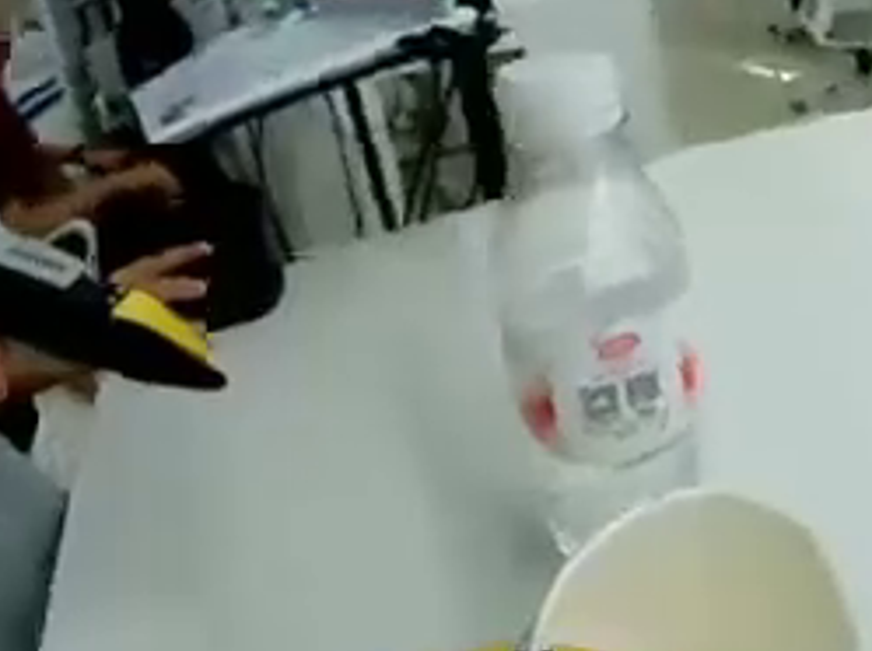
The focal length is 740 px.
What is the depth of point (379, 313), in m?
0.460
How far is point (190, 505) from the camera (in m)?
0.326
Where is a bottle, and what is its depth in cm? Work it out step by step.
Position in the image: (593, 260)
Opposite edges: (498, 310), (683, 290)
Apparent size = sqrt((683 - 498)^2 + (310 - 290)^2) = 186 px
True size: about 5.2 cm
Distance = focal length * true size / apparent size = 740 * 5.2 / 186 = 20.7 cm
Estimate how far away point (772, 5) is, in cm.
415.0
